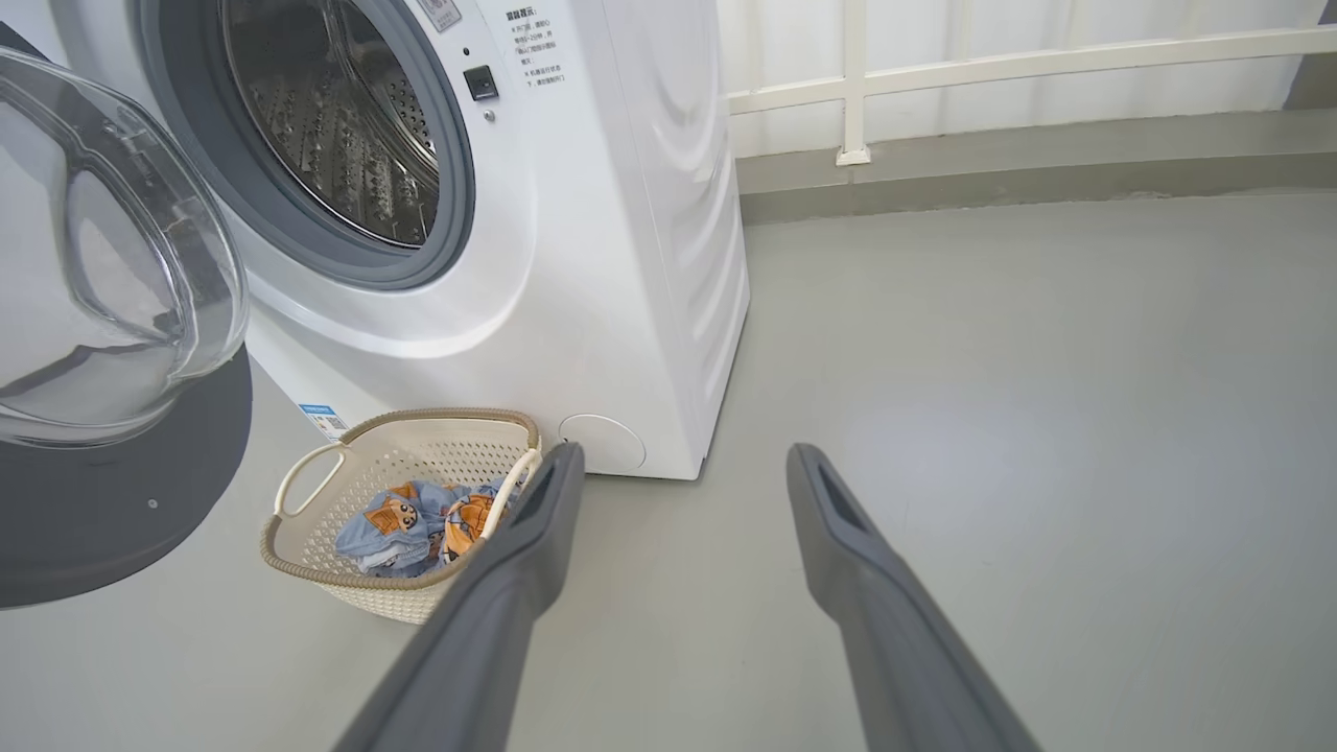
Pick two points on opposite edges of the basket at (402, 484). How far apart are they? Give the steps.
Physical span ≈ 22.4 cm
Edges: (329, 591), (454, 409)
Apparent span = √((454 − 329)² + (591 − 409)²) = 221 px
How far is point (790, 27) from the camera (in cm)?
103.5
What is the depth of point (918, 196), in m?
1.01
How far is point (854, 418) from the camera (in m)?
0.64
